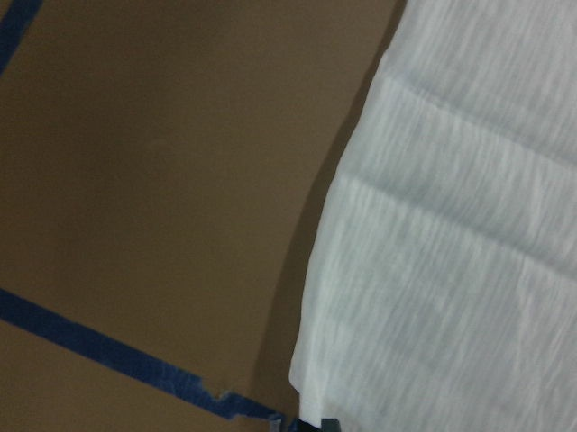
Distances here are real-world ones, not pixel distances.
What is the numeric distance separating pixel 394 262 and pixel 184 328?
86 mm

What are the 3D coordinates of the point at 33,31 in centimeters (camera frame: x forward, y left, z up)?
(16.2, 9.9, 7.3)

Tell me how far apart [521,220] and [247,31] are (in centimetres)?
13.6

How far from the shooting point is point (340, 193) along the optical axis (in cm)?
16.7

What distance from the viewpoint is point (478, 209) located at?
0.569 ft

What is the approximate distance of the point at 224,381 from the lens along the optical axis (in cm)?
16.1

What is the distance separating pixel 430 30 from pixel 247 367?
0.15 m

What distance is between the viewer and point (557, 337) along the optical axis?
17.4 cm

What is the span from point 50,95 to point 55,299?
78 mm

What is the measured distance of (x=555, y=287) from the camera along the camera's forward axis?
175 mm

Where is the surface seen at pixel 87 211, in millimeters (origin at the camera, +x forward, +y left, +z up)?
(158, 76, 3)

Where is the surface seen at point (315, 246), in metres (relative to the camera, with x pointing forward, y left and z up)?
(0.166, -0.011, -0.011)

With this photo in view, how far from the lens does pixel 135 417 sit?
160 mm

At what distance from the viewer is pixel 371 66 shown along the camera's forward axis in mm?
169

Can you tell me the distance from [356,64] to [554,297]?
0.13m

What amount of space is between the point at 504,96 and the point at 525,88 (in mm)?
10

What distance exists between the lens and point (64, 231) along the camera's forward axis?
6.24 inches

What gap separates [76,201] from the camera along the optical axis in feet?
0.52
